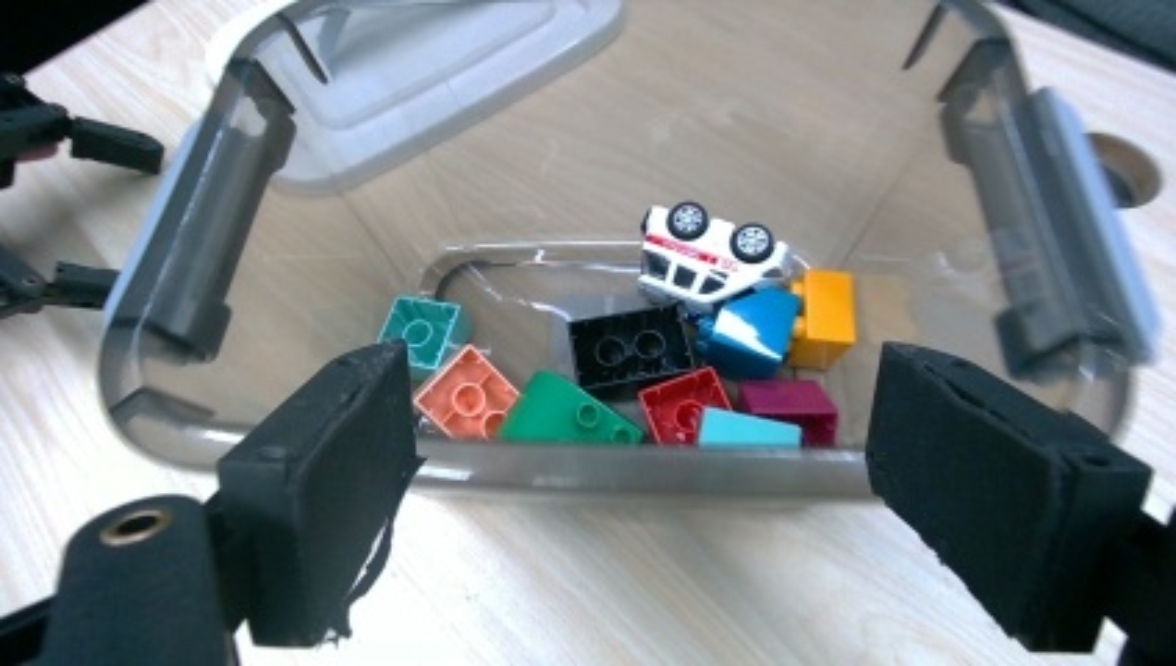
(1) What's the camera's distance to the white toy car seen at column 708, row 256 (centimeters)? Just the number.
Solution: 24.6
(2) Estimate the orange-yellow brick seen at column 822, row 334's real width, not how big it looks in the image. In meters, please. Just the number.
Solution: 0.020
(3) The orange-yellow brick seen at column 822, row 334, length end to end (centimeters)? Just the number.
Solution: 4.0
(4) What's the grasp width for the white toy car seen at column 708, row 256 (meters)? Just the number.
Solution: 0.039
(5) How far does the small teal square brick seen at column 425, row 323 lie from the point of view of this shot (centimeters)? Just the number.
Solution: 26.4
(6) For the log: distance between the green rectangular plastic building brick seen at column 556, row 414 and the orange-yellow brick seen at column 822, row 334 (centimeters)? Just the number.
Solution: 10.9
